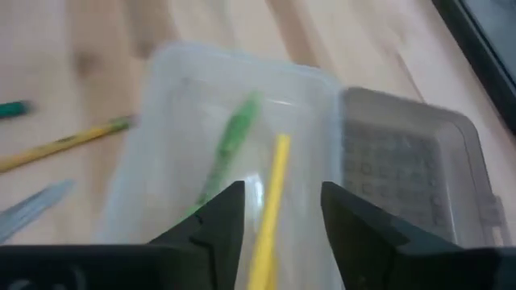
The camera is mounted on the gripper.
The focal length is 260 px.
axial distance tip to the green pen seen at x=230, y=132 = 90 mm.
the yellow pencil seen at x=269, y=200 sideways distance from gripper = 3 mm left.
camera depth of the yellow pencil seen at x=269, y=200 = 183 mm.
the green pen seen at x=230, y=132 horizontal side vs hand = Left.
